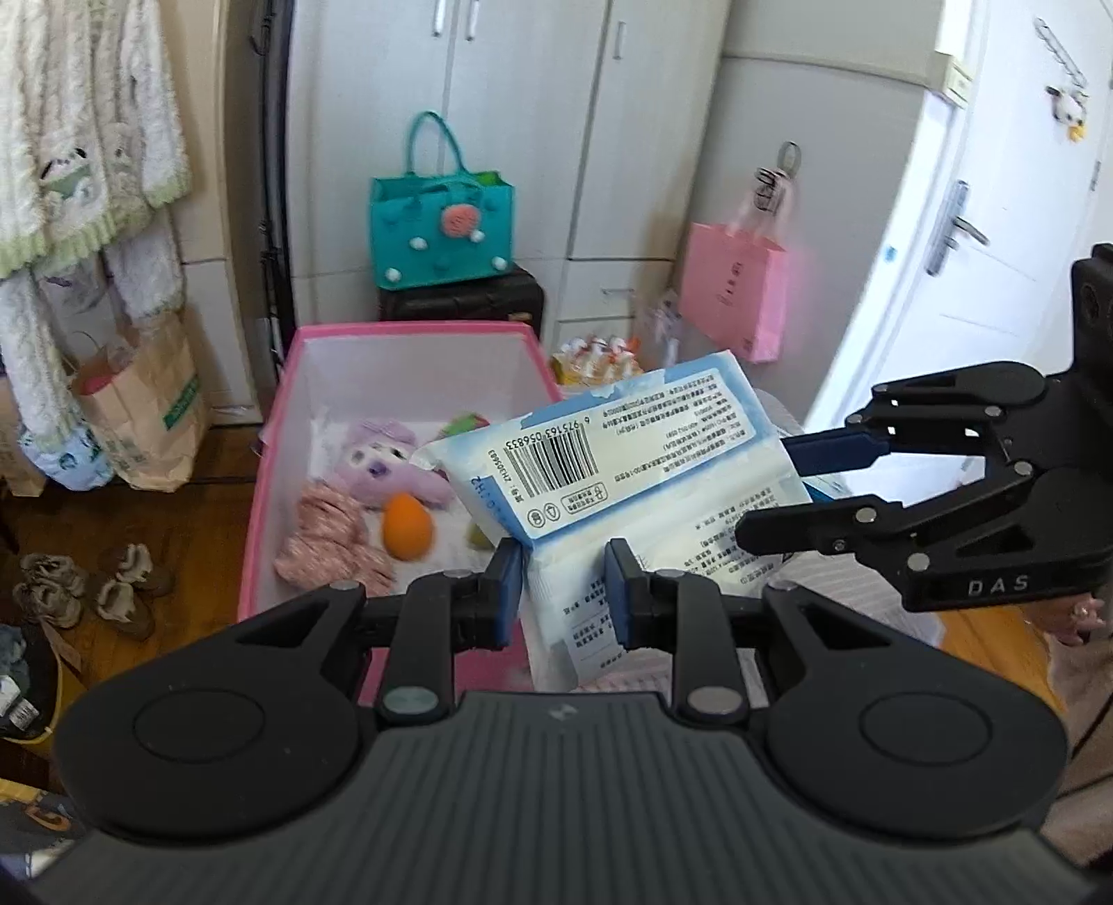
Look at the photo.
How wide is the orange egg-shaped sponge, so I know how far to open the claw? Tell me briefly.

Somewhere near 4.0 centimetres.

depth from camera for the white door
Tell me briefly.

Around 76.3 centimetres.

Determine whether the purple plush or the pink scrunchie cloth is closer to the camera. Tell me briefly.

That would be the pink scrunchie cloth.

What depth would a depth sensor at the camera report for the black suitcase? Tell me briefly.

102.3 centimetres from the camera.

